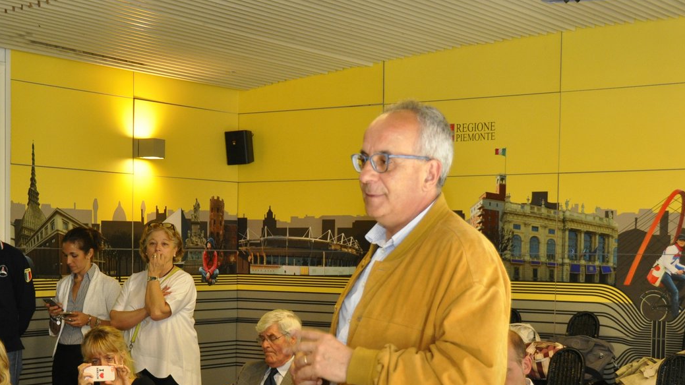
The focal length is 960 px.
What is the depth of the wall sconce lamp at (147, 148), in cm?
971.9
